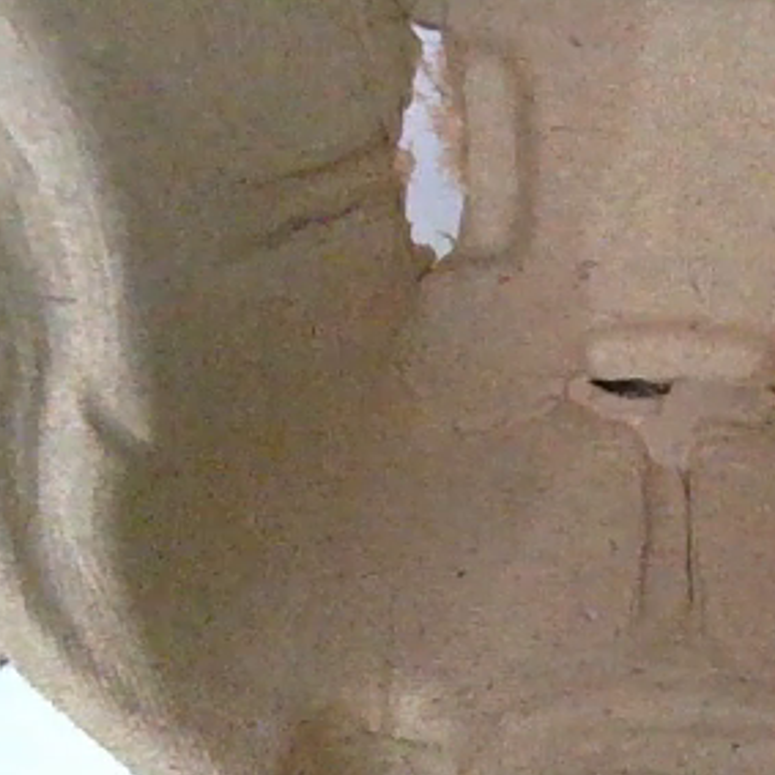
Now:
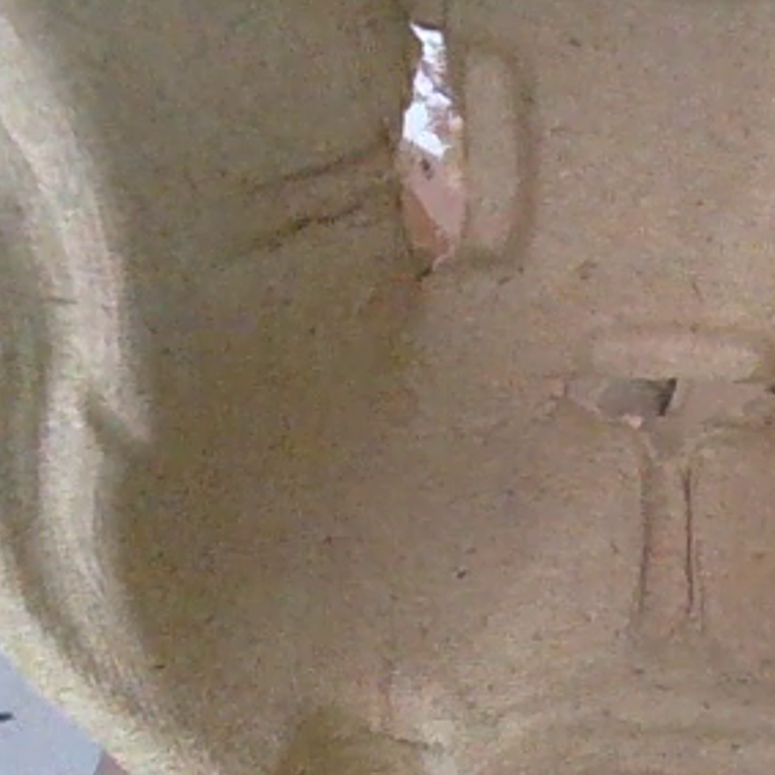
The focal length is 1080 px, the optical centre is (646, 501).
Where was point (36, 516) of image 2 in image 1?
moved
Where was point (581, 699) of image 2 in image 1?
moved
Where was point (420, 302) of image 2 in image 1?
moved
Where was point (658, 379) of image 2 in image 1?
moved
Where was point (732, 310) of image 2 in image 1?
moved
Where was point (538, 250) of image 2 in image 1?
moved
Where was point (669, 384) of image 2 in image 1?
moved
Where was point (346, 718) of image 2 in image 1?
moved
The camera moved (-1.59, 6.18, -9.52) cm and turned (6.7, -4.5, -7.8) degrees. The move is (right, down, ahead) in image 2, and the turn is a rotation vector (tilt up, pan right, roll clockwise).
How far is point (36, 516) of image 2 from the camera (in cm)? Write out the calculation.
Match in image 1: it moved, so can't triangulate
Depth by eye ≈ 7.1 cm
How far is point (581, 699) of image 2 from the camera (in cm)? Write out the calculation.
Match in image 1: it moved, so can't triangulate
Depth by eye ≈ 8.6 cm
